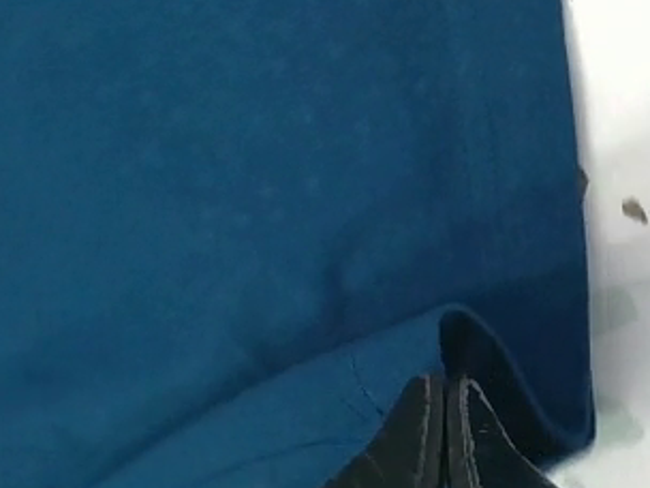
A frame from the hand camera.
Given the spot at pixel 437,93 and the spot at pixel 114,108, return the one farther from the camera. I think the spot at pixel 114,108.
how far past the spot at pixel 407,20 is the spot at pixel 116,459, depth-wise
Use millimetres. 73 millimeters more distance.
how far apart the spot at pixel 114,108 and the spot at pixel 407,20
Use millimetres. Close to 84 millimeters.
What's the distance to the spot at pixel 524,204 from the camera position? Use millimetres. Somewhere near 183 millimeters.
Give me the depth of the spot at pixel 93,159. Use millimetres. Maybe 236 millimeters.
